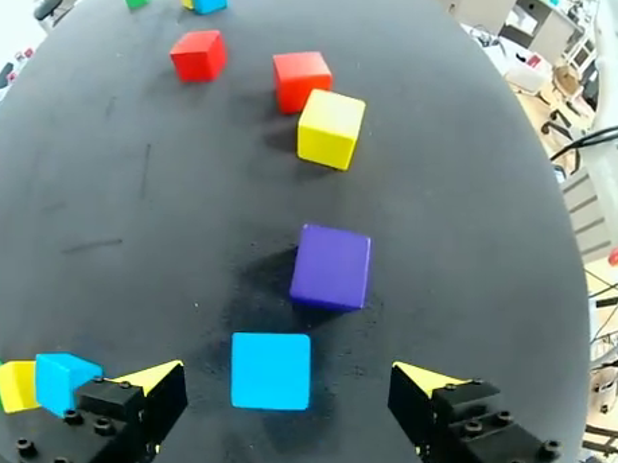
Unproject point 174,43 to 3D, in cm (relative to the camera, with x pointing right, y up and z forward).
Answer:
(-12.4, 18.9, 20.9)

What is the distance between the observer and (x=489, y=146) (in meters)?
0.182

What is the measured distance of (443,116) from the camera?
187 millimetres

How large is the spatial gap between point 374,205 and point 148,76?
0.707 ft

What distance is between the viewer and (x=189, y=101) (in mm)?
179

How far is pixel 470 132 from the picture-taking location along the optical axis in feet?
0.605

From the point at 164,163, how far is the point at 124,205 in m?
0.037

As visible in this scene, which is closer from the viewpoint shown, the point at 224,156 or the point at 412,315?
the point at 412,315

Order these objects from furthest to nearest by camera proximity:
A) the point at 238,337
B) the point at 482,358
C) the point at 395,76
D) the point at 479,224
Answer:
the point at 395,76 > the point at 479,224 > the point at 482,358 > the point at 238,337

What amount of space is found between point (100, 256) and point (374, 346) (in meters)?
0.165

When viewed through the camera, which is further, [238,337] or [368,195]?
[368,195]

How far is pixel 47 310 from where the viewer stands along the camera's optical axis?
0.122 m

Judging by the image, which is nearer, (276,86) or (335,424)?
(335,424)

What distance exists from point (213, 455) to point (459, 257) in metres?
0.174

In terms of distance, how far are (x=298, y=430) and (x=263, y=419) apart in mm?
18

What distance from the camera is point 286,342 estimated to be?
0.101 m

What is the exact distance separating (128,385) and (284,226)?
0.106 meters

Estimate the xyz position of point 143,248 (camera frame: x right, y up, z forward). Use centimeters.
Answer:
(-9.3, -0.8, 14.0)

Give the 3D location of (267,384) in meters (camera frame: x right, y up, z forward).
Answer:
(-0.015, -0.057, 0.095)

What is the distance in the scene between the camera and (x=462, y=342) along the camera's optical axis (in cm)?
13.2

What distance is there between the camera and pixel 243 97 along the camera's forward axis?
18.1cm

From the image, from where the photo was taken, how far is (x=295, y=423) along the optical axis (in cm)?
11.5

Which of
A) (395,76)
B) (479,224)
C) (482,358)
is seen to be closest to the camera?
(482,358)
